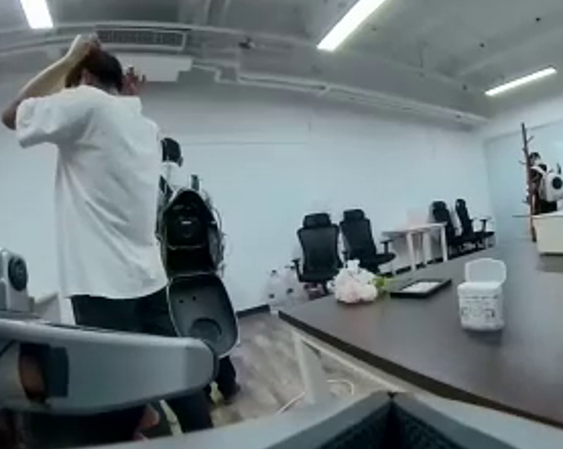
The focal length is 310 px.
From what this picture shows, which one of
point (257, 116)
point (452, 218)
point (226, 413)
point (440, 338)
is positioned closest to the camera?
point (440, 338)

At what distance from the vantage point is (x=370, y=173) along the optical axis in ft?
15.070

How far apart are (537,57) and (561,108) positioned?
3.527ft

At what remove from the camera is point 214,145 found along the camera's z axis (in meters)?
4.031

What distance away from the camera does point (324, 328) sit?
24.35 inches

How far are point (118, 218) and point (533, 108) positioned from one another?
6248 mm

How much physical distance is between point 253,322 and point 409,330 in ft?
10.730

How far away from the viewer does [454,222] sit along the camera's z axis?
4.850 metres

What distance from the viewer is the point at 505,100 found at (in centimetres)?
471.4

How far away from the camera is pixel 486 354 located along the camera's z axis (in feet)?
1.067

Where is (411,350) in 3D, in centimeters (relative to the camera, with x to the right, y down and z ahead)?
(18.5, 19.3, 40.9)

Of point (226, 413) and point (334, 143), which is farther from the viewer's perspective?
point (334, 143)

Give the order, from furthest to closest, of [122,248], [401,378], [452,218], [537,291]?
[452,218]
[122,248]
[537,291]
[401,378]

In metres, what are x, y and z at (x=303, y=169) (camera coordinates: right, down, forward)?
(0.290, -0.759, 4.311)

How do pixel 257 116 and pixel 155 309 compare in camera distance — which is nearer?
pixel 155 309

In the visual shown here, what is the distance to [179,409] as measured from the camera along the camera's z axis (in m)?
1.153

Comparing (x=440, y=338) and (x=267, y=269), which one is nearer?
(x=440, y=338)

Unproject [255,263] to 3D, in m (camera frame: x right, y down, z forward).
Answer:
(-0.337, 0.478, 3.980)

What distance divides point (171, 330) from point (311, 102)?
13.135ft

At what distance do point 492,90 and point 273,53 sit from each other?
362.8 centimetres

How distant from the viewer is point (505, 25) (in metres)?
3.359

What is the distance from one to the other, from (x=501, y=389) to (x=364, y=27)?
4.875 m

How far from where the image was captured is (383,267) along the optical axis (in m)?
4.328
